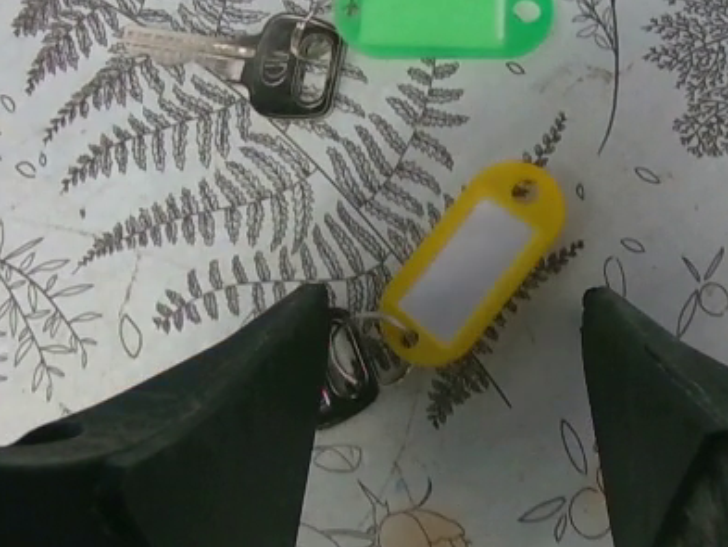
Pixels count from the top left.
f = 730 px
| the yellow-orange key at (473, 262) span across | 21 millimetres |
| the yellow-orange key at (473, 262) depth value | 148 millimetres |
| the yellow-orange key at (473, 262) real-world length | 48 millimetres |
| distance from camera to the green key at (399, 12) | 161 millimetres |
